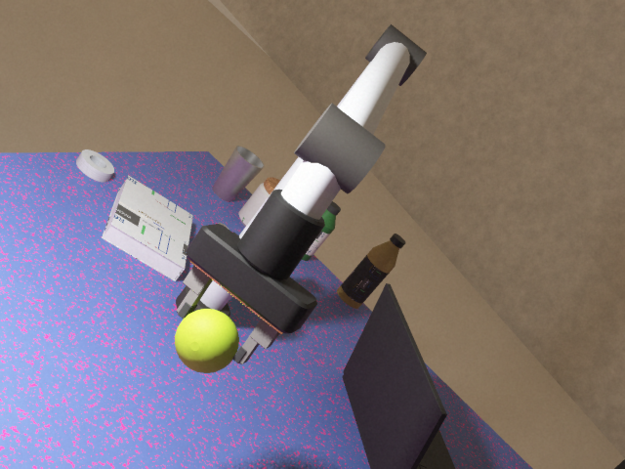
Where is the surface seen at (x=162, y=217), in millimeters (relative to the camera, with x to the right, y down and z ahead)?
(-250, -29, 1481)

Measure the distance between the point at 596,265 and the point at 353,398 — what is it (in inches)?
144.33

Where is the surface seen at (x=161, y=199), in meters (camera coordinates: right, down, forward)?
(-0.261, -0.060, 1.532)

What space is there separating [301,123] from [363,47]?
79.2 cm

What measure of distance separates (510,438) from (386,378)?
264.6cm

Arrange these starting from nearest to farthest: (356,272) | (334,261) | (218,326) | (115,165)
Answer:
(218,326), (115,165), (356,272), (334,261)

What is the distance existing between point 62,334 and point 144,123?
115.38 inches

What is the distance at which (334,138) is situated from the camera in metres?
0.851

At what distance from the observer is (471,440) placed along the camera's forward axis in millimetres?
1647

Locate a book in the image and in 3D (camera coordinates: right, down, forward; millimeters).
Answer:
(149, 228), at (-261, -10, 1422)

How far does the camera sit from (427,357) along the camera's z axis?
392.6 cm

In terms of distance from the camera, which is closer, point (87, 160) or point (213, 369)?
point (213, 369)

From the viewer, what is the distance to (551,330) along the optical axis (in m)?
4.906

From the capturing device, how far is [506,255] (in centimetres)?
513.9

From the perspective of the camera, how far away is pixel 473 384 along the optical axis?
158.31 inches

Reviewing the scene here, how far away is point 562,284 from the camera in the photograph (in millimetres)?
4907

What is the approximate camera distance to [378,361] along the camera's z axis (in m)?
1.392

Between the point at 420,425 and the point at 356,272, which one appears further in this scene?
the point at 356,272
